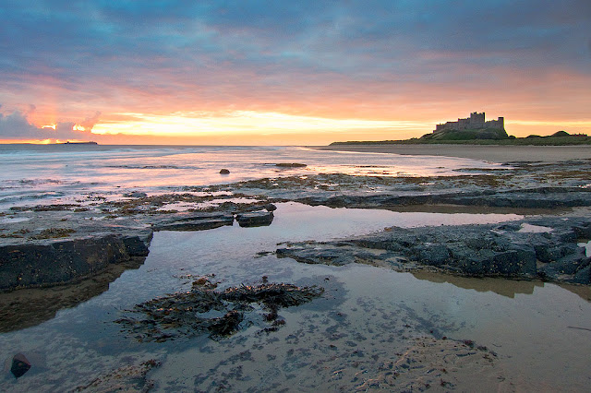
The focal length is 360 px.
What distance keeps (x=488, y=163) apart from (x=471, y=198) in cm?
2037

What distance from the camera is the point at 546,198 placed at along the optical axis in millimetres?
10047

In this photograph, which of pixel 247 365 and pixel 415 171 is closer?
pixel 247 365

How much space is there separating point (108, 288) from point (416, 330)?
3.97m

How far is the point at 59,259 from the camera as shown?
4.99m

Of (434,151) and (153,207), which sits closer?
(153,207)

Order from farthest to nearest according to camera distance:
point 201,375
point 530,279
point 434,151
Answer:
1. point 434,151
2. point 530,279
3. point 201,375

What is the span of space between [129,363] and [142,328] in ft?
1.87

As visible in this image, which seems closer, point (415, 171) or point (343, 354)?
point (343, 354)

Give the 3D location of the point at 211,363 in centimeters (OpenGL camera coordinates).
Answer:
(-75, -149, -317)

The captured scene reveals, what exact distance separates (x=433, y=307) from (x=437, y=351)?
94 centimetres

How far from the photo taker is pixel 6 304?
14.3ft

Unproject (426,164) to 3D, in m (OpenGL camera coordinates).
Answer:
(10.20, 2.49, -27.81)

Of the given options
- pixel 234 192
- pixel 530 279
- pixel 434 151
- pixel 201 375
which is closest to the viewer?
pixel 201 375

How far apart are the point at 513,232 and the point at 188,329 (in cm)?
563

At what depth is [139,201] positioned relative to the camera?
11.4 metres

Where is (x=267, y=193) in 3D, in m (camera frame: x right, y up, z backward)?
(-1.03, 0.12, -13.02)

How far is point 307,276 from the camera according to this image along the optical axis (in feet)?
16.8

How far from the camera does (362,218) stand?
8.81 meters

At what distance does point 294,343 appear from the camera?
3.48m

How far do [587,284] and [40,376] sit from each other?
20.7ft

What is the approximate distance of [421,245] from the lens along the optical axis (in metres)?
5.82

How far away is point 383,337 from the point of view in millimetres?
3582
